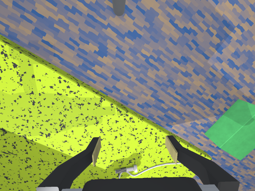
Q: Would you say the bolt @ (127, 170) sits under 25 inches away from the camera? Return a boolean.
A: True
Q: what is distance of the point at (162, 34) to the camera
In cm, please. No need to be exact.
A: Measured from the camera, the point at (162, 34) is 98 centimeters away.
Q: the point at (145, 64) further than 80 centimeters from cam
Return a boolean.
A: True
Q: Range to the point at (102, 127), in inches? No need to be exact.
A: The camera sees the point at (102, 127) at a depth of 11 inches.
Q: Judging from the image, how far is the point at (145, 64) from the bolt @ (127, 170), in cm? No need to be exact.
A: The point at (145, 64) and the bolt @ (127, 170) are 90 centimeters apart.
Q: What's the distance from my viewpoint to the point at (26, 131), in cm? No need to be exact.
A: The point at (26, 131) has a depth from the camera of 28 centimeters.
